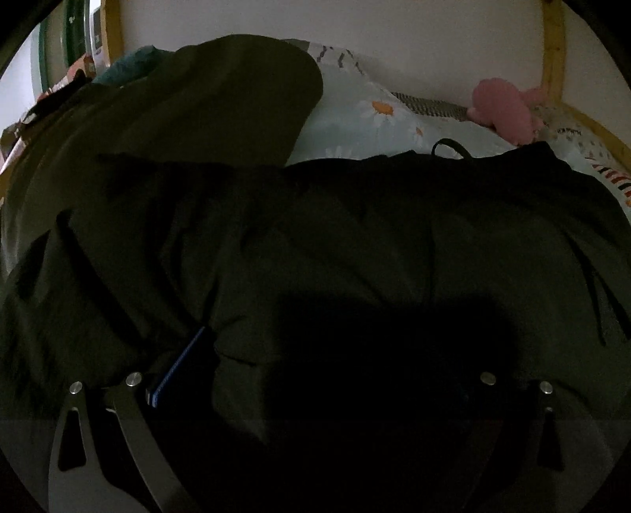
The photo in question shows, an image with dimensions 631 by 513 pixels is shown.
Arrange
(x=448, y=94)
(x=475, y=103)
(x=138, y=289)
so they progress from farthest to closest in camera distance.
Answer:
(x=448, y=94) → (x=475, y=103) → (x=138, y=289)

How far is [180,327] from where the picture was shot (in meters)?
0.104

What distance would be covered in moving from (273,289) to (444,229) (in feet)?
0.312

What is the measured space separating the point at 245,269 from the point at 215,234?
2.5 cm

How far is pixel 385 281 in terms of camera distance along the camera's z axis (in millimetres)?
108

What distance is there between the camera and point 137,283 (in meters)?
0.097

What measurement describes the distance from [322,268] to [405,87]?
0.884m

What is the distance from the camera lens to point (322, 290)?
0.105 metres

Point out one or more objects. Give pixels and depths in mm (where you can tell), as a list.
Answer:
- large dark olive garment (355, 237): 115 mm
- daisy-print pillow (378, 118)
- pink plush toy (504, 111)

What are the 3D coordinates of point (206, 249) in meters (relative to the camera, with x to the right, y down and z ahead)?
(-0.052, -0.008, 0.111)

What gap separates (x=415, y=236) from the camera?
11.8cm

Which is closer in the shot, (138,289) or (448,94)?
(138,289)

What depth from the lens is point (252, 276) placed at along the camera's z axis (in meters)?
0.107

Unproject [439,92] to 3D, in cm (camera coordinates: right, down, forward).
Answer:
(45.3, -61.8, 62.8)

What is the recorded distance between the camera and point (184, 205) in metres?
0.115

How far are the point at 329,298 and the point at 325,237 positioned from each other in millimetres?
29

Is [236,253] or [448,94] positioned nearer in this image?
[236,253]

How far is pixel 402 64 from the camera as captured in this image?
1.923 feet
